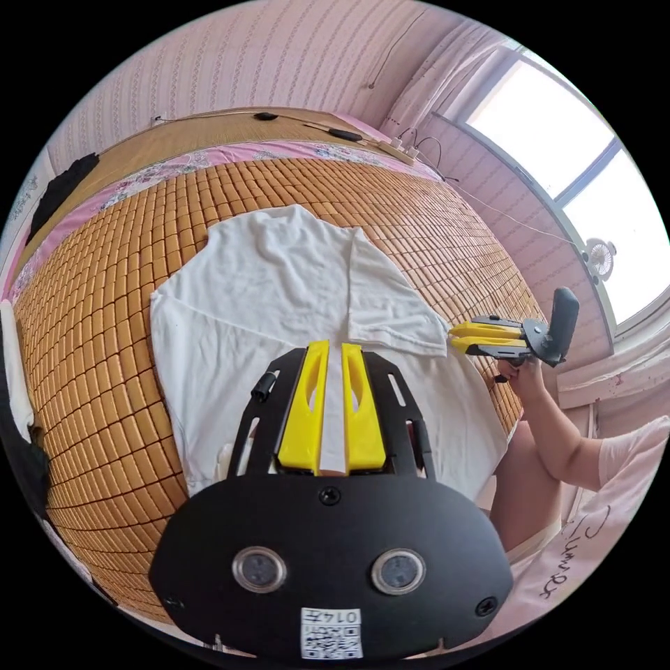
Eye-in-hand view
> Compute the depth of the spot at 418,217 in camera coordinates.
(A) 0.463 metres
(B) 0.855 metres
A
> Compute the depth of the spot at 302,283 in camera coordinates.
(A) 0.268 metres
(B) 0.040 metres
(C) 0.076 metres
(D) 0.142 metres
A
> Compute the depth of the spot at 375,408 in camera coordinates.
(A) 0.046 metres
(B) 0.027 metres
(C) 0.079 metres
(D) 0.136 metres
C
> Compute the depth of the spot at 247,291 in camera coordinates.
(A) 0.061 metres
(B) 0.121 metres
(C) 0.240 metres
C
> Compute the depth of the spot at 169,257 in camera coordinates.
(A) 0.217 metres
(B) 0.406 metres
A
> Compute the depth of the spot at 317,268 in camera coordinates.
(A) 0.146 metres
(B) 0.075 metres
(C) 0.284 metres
C
